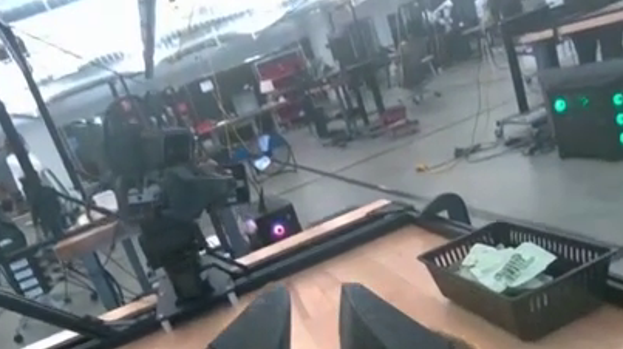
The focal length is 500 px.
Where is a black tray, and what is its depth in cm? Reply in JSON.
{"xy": [529, 314], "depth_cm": 42.0}
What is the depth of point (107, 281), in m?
2.098
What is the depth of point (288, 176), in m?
5.108
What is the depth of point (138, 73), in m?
4.353
